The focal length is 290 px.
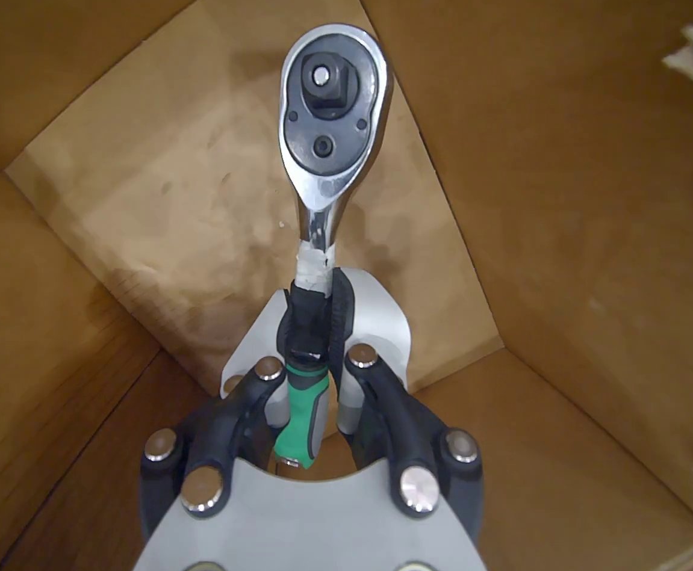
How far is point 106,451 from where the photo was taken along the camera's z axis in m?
0.13

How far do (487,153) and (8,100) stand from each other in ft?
0.72

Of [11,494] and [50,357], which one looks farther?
[50,357]

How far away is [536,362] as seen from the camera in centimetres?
20.2

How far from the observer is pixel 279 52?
143 millimetres

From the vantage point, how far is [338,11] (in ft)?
0.46

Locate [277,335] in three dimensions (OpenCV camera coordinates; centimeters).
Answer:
(-2.5, 1.8, 9.9)

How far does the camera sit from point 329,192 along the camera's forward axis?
0.313ft

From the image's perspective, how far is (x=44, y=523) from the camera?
9.5 centimetres

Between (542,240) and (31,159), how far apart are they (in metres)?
0.27

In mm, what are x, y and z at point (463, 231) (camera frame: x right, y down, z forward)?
(76, -34, 196)

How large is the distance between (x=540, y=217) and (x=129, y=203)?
0.705 feet

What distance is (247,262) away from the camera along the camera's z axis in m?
0.19

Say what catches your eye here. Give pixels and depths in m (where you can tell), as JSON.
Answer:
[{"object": "cardboard box", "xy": [550, 171]}, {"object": "ratchet wrench", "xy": [330, 117], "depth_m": 0.086}]

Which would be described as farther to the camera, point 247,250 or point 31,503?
point 247,250

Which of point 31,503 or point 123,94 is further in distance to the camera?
point 123,94

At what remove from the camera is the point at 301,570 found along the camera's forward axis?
0.05 metres

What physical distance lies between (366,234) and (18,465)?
0.652 feet
